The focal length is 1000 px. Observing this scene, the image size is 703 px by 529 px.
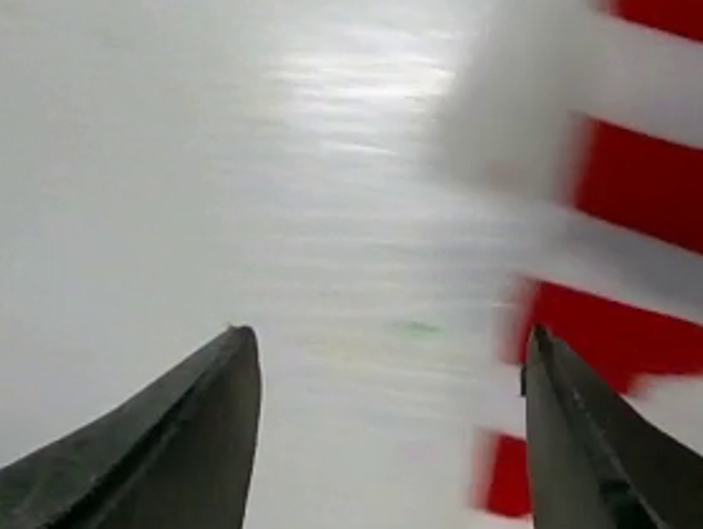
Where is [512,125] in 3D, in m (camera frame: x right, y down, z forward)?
(0.028, -0.024, 0.171)

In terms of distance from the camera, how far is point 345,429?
8.62 inches

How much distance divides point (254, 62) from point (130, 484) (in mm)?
110

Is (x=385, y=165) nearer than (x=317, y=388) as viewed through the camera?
Yes

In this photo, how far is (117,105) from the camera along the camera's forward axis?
0.663 feet

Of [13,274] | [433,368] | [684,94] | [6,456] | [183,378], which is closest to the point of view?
[183,378]

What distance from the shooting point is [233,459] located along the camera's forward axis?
0.135 meters

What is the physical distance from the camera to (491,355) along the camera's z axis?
0.194 meters

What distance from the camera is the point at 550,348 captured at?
0.133 m

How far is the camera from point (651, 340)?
17.9 centimetres

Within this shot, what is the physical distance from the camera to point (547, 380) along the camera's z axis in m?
0.121

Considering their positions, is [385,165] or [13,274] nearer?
[385,165]

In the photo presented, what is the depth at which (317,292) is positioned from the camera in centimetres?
20.4

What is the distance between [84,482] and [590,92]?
4.20 inches

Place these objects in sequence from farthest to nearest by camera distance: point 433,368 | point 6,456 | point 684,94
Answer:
point 6,456 > point 433,368 > point 684,94

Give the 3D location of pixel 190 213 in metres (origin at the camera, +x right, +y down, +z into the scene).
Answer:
(-0.033, -0.011, 0.208)

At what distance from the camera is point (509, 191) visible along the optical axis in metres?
0.176

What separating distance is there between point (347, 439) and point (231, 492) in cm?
8.8

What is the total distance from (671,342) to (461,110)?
57mm

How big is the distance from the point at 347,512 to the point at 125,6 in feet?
0.396

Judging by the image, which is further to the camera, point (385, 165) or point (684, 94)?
point (385, 165)

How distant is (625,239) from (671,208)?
1.0 centimetres

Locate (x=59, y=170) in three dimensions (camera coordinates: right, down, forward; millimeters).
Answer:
(-62, -20, 217)
